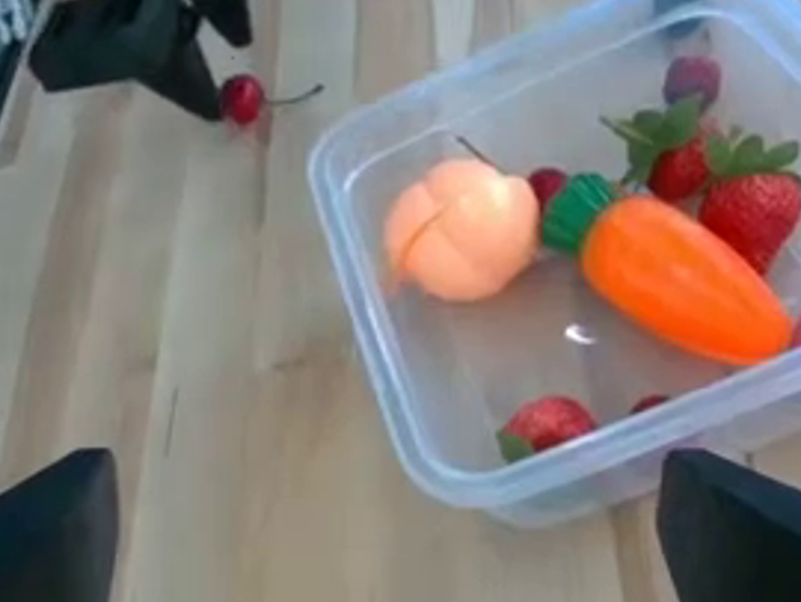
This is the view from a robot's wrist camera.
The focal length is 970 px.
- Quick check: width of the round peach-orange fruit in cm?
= 5.5
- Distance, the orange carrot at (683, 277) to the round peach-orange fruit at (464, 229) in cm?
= 7.5
